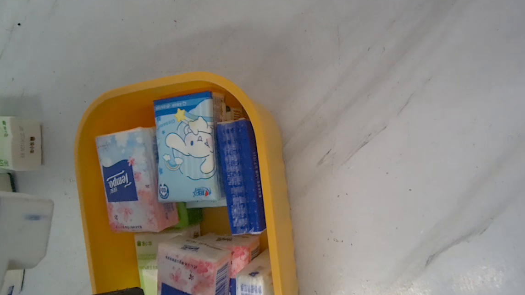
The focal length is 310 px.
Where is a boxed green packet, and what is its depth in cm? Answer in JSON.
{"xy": [5, 139], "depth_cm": 31.5}
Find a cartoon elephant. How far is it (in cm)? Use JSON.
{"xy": [197, 142], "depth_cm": 21.4}
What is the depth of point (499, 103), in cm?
20.8
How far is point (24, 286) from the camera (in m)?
0.367
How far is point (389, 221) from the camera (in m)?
0.236
